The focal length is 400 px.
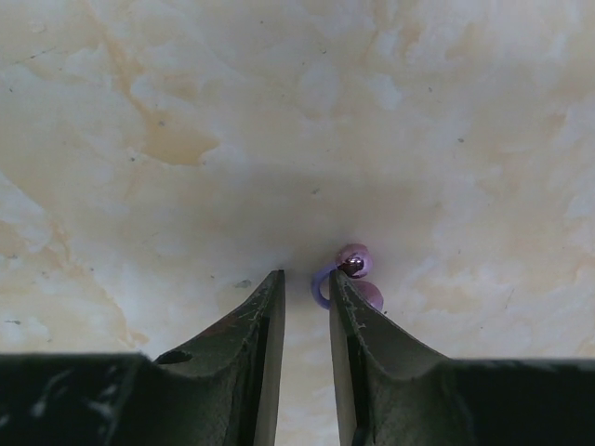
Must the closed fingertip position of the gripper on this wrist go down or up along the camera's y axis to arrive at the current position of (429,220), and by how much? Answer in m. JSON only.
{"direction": "up", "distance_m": 0.022}

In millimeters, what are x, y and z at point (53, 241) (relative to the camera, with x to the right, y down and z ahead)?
(-75, 6, 126)

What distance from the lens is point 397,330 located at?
91 mm

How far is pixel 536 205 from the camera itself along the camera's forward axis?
0.529 ft

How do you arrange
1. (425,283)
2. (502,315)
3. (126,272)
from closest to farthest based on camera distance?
(126,272), (425,283), (502,315)

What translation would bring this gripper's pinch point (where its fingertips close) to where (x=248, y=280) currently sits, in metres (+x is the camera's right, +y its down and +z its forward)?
(-0.021, 0.000, 0.000)

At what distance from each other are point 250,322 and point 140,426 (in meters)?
0.06

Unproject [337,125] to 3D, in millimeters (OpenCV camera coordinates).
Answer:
(13, -30, 126)

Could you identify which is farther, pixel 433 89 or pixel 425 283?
pixel 425 283

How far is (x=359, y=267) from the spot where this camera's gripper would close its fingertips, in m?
0.02

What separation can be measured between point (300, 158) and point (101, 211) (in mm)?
63

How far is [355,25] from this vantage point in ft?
0.37

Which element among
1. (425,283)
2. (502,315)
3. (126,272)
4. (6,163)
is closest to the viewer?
(6,163)

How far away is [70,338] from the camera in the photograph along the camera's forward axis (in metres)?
0.14

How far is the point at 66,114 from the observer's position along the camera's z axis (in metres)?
0.11

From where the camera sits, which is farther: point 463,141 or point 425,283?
point 425,283

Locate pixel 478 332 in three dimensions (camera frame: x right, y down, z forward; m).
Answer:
(0.090, 0.054, 0.195)

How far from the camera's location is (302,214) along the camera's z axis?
5.50 inches

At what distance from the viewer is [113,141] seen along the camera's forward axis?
0.378 feet

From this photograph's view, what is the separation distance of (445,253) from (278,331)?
0.08 m

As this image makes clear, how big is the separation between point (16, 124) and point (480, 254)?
0.17m

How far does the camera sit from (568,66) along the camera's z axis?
132mm

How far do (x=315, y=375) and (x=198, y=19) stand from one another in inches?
5.92

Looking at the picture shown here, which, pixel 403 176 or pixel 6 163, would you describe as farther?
pixel 403 176

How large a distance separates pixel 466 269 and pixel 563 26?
0.10 m

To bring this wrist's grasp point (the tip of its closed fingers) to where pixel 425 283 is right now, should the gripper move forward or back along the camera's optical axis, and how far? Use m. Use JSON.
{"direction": "forward", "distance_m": 0.021}

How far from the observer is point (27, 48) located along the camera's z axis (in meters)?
0.10
